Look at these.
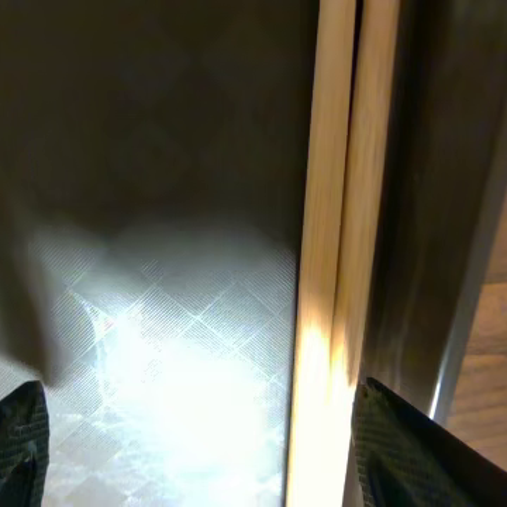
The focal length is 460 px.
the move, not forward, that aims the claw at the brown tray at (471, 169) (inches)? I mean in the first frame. 2.0 in to the right, then 1.9 in up
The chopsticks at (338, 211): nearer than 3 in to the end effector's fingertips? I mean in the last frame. Yes
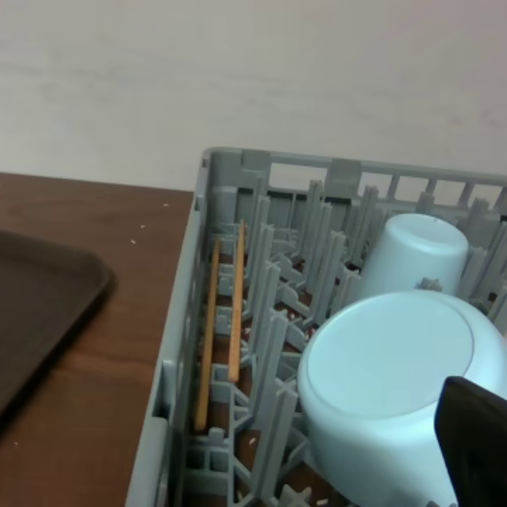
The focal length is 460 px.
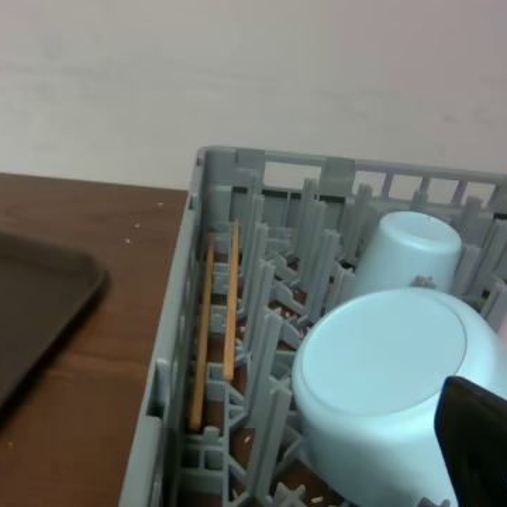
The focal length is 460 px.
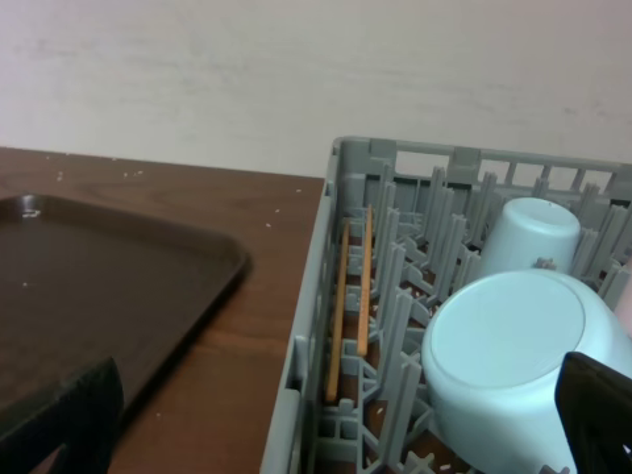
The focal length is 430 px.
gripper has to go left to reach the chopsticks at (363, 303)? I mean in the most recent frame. No
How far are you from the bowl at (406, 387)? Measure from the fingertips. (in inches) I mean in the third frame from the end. Approx. 5.8 in
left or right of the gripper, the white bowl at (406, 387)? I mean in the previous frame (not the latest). Right
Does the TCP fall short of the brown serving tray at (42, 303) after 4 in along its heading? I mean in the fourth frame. Yes
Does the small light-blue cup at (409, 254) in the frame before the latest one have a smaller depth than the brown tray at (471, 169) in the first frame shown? No
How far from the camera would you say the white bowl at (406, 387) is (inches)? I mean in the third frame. Approx. 8.0 in
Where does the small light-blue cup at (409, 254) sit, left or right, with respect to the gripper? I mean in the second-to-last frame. Right
